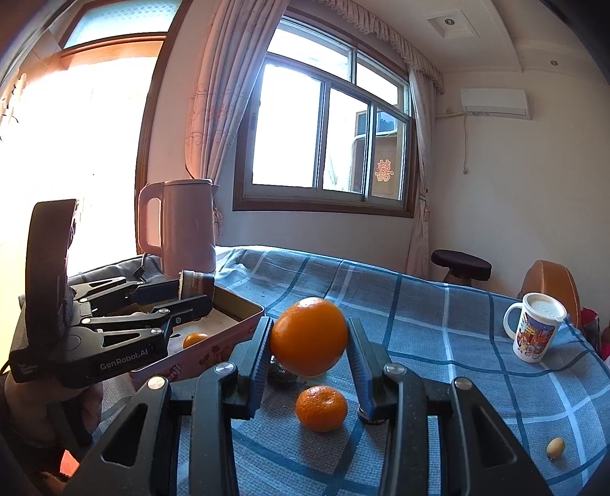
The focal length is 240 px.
Is the spot at (215, 78) set back farther from the camera than the spot at (263, 66)?
Options: Yes | No
No
What's the range from the camera to the spot at (323, 428)?
Options: 24.5 centimetres | 16.8 centimetres | 11.5 centimetres
16.8 centimetres
What is the true 3D distance from the spot at (323, 428) to the spot at (238, 217)?
Options: 37.4 centimetres | 68.0 centimetres | 123.6 centimetres
123.6 centimetres
Next: the spot at (424, 190) or the spot at (230, 329), which is closer to the camera?
Options: the spot at (424, 190) | the spot at (230, 329)
the spot at (230, 329)
Which is nearer to the camera, would you say: the spot at (460, 252) or the spot at (238, 217)?
Options: the spot at (460, 252) | the spot at (238, 217)
the spot at (238, 217)
how far is it the spot at (424, 190) to the spot at (460, 252)
Options: 139.7 centimetres | 259.7 centimetres | 75.2 centimetres
75.2 centimetres
